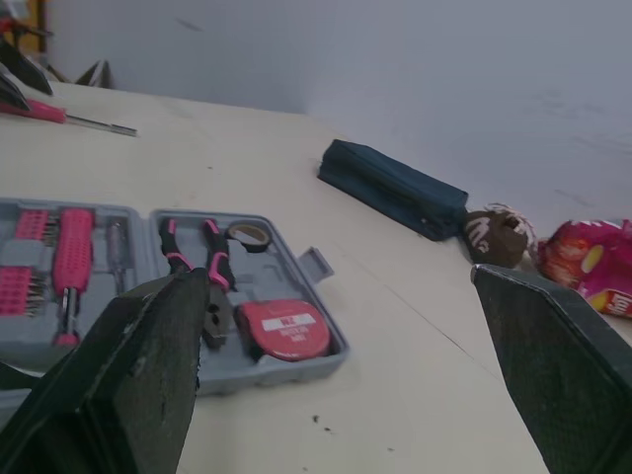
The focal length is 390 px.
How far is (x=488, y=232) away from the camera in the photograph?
52.4cm

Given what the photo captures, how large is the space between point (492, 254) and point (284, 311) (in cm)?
34.3

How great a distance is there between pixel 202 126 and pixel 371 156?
29.9cm

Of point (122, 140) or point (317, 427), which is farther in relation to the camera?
point (122, 140)

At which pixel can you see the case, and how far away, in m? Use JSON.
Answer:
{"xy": [145, 259], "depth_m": 0.290}

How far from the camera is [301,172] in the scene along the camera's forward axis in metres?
0.640

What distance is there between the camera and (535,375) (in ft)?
0.242

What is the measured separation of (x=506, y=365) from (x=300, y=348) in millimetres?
185

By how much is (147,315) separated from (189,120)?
68.9 cm

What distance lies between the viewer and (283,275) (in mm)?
342

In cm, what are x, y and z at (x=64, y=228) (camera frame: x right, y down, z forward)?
(-19.0, -0.6, 29.3)

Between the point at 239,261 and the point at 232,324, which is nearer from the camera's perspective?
the point at 232,324

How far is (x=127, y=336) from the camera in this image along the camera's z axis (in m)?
0.061

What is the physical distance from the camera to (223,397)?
23.2 centimetres

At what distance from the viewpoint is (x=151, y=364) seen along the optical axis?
2.49 inches

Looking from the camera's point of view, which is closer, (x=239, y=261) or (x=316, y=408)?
(x=316, y=408)

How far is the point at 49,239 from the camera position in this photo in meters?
0.283

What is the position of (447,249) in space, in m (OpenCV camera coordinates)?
(0.187, 0.018, 0.550)
